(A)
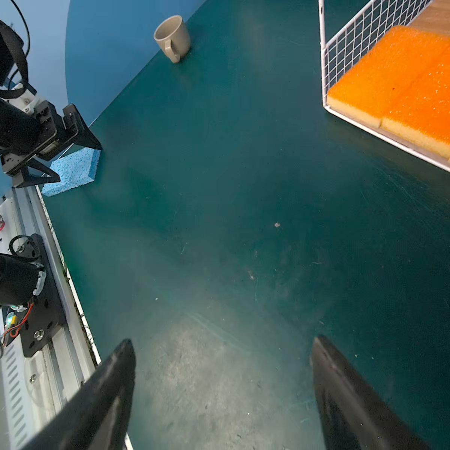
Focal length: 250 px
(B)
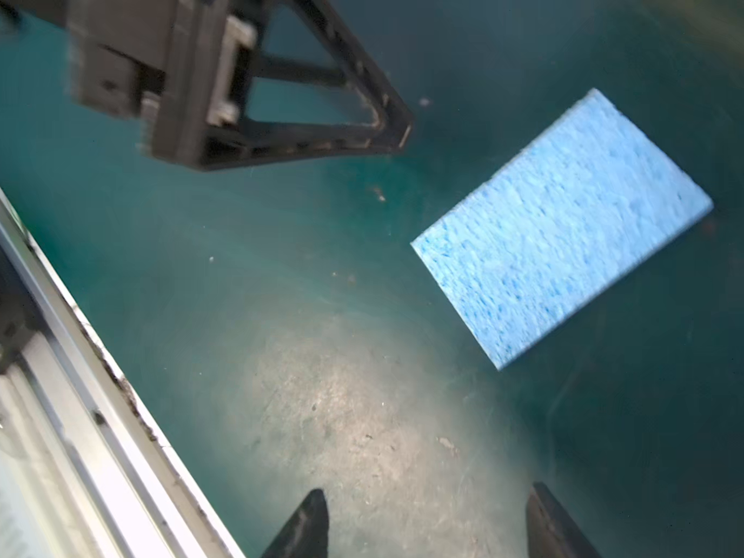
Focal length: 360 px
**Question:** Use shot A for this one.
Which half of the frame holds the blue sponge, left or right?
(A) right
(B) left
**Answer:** B

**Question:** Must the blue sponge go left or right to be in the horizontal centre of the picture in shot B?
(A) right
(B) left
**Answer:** B

